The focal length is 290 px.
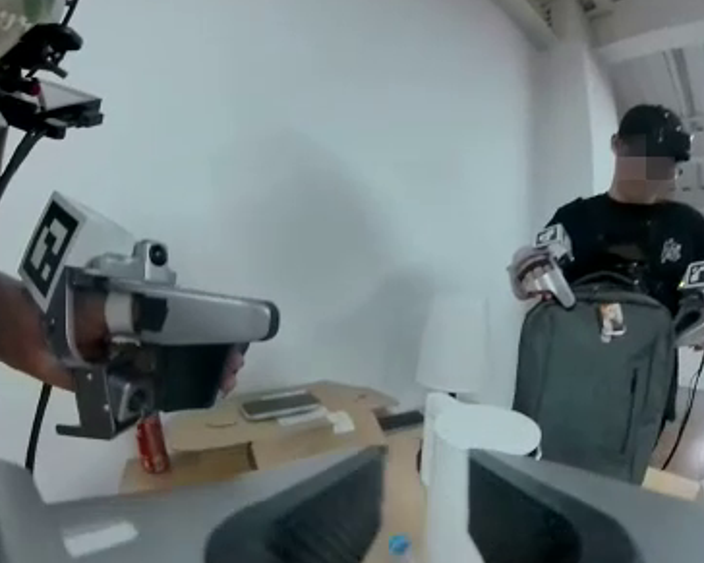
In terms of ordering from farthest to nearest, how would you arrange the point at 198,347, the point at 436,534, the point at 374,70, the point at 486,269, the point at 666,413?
the point at 486,269 → the point at 374,70 → the point at 666,413 → the point at 436,534 → the point at 198,347

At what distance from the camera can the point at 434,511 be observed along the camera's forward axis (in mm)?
297

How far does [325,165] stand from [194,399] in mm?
650

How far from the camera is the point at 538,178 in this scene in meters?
1.180

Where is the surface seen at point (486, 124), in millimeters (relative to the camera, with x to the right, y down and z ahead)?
(495, -633, 998)

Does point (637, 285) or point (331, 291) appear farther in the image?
point (331, 291)

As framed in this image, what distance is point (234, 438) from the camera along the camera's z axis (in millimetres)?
451

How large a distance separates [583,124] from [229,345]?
1617mm

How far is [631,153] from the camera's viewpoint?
0.468 meters

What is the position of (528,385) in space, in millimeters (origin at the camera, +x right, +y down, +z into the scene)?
(332, 200, 464)

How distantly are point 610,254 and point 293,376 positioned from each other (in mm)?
853

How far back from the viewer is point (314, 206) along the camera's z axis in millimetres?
721

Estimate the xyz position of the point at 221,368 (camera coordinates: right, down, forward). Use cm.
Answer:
(-9.0, 5.7, 19.3)

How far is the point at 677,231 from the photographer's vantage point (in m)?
0.423

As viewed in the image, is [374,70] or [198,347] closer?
[198,347]

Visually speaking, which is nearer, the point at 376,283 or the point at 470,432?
the point at 470,432

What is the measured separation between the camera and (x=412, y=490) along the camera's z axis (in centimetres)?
49.2

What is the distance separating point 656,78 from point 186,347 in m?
3.147

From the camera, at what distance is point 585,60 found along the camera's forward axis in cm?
100.9

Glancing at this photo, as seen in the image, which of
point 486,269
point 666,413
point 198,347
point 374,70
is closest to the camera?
point 198,347

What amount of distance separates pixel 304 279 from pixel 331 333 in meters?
0.153

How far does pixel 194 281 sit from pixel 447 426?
0.563 meters

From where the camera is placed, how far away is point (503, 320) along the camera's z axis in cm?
106.9
